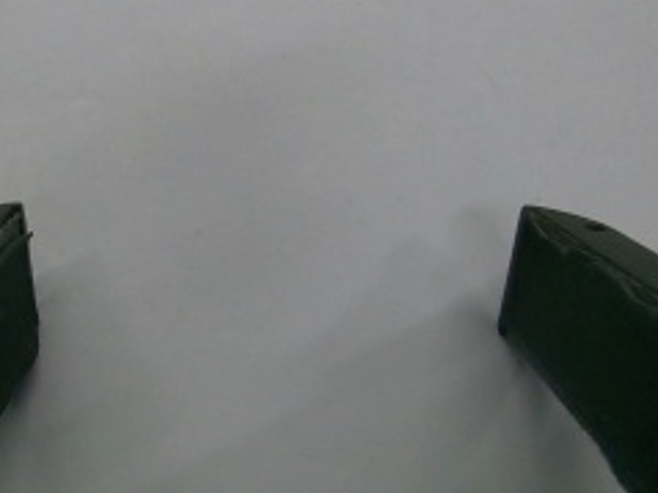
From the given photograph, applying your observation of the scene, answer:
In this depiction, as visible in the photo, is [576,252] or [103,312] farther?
[103,312]

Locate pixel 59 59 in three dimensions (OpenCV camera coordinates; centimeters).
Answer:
(-5.9, -4.1, 12.2)

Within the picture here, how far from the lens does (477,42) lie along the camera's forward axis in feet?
0.47

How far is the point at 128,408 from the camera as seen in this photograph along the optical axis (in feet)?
0.31

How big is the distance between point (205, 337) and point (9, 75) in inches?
2.84

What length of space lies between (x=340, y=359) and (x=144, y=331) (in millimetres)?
34

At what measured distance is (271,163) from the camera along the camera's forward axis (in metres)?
0.12

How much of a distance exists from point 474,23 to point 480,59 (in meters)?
0.01

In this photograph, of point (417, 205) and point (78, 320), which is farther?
point (417, 205)

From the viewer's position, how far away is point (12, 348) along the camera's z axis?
7.8cm

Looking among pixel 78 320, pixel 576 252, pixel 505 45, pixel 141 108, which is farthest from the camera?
pixel 505 45

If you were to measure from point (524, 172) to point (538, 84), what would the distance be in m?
0.02

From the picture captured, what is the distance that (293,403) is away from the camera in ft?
0.33

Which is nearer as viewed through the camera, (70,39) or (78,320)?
(78,320)

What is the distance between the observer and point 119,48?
126 mm

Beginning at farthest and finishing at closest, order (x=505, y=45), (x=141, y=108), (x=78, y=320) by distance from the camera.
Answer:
(x=505, y=45) → (x=141, y=108) → (x=78, y=320)

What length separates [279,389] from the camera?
100 mm

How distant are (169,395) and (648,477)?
0.216 feet

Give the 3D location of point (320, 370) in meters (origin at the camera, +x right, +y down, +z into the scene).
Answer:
(-0.002, 0.021, 0.103)

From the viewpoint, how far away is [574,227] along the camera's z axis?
86 millimetres

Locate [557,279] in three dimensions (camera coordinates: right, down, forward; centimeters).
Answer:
(2.9, 0.4, 8.2)

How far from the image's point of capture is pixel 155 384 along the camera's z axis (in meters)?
0.10
